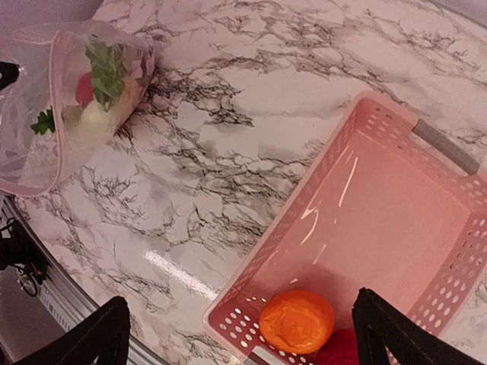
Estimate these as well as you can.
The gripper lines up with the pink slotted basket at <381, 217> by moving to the right.
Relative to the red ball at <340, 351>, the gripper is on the left.
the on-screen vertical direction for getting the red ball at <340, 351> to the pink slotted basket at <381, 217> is up
